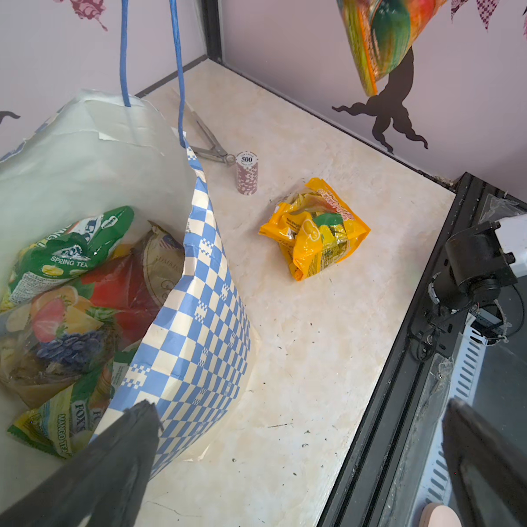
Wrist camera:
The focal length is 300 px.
How far across, left or right, is the yellow snack packet at (311, 213) from the jaws?
A: 0.025 meters left
B: 0.025 meters right
B: 0.025 meters right
In this image, is the green packet at (77, 247) less than 0.2 meters from the tips of the fingers?
A: Yes
B: No
B: No
How far must you still advance to be level with the yellow snack packet at (311, 213)?
A: 0.176 meters
B: 0.366 meters
B: 0.366 meters
